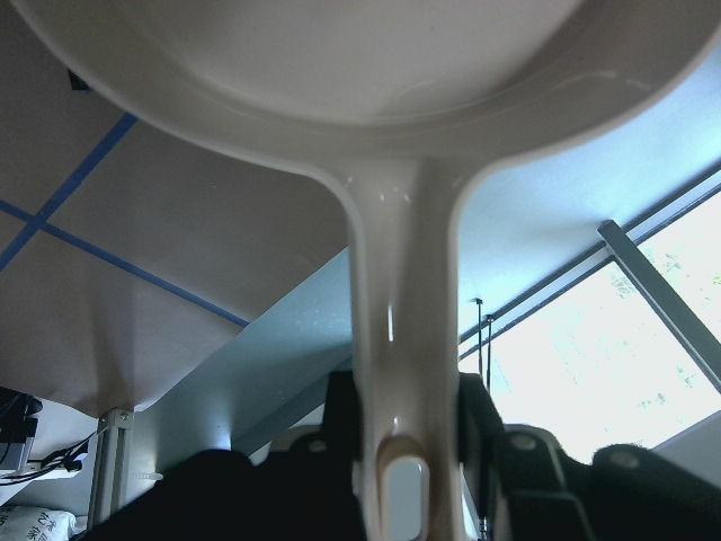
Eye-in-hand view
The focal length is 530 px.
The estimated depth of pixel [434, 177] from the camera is 14.6 centimeters.
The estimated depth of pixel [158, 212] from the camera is 47.9 centimeters.
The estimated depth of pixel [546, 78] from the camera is 18.1 centimeters.
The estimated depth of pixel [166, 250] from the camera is 51.0 centimeters.
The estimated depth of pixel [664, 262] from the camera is 179.6 centimeters.
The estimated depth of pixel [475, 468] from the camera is 12.7 centimeters.
